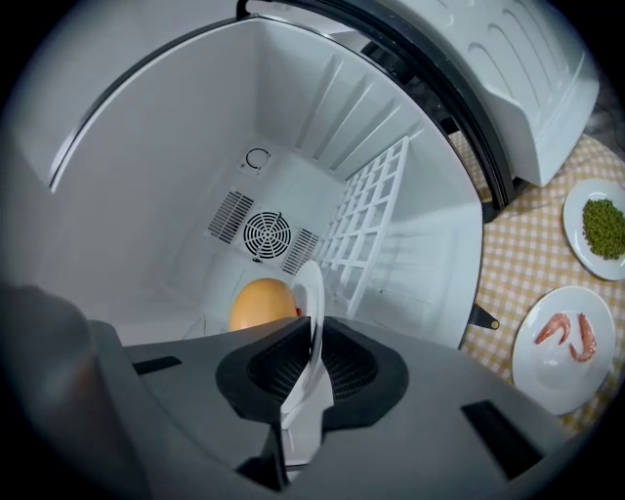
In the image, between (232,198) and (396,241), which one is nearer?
(232,198)

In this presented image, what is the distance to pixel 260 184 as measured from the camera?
0.25 metres

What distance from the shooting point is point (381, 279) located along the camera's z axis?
0.31m

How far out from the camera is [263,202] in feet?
0.83

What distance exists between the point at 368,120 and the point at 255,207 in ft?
0.73

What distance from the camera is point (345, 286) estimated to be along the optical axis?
0.14 m

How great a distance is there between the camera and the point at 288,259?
266 mm

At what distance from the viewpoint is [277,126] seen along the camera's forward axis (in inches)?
8.50

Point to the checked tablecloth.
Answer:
(508, 265)

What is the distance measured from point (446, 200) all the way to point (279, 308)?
309mm

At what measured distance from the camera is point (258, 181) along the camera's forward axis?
252 mm

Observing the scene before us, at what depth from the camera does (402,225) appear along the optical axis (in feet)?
1.05

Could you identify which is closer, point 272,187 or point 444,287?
point 444,287

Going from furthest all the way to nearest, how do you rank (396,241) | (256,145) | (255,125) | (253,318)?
(396,241) → (256,145) → (255,125) → (253,318)

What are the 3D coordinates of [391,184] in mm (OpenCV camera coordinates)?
(85, -69, 143)

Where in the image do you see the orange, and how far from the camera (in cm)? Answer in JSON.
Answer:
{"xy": [262, 304], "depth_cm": 12.0}

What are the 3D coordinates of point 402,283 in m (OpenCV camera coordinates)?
(0.174, 0.071, 0.259)

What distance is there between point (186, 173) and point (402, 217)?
1.332 ft

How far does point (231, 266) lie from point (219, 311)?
0.09m
